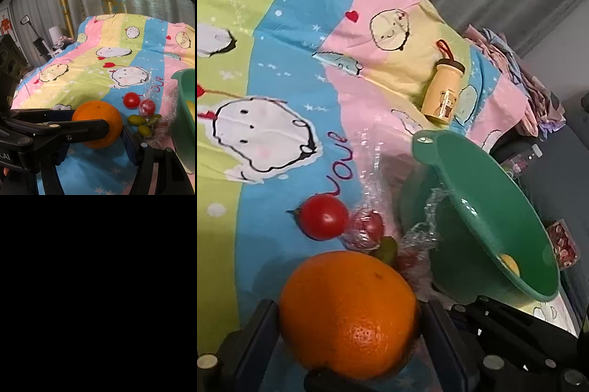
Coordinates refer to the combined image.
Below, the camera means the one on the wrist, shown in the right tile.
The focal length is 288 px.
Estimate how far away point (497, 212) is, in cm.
35.1
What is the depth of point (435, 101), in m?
0.524
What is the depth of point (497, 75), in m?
0.635
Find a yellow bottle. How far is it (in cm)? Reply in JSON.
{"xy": [443, 90], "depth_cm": 51.5}
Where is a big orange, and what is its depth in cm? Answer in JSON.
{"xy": [349, 315], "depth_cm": 10.0}
